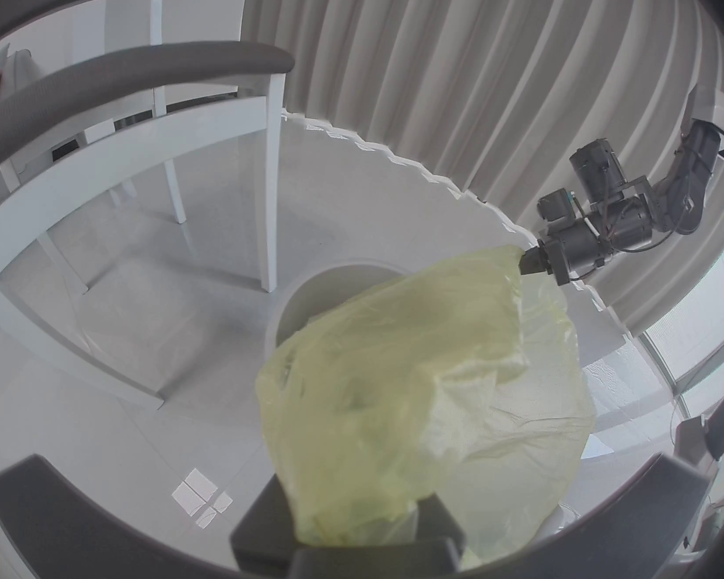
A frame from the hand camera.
Q: Along the viewing direction, how far away is pixel (313, 151)?
A: 0.592 meters B: 1.008 meters
A: B
Q: What's the camera depth reading for pixel (365, 113)?
A: 2.272 meters B: 1.127 meters C: 4.579 meters D: 0.559 meters
A: B
Q: So how far away from us is pixel (318, 119) in this picture?
A: 1.278 meters B: 2.519 meters C: 0.648 meters
A: A
Q: Out of pixel (251, 268) and pixel (352, 229), which one is the farther away?
A: pixel (352, 229) B: pixel (251, 268)
A: A
Q: What's the depth of pixel (196, 277) in this frame?
A: 0.810 meters B: 0.454 meters C: 1.447 meters
A: B
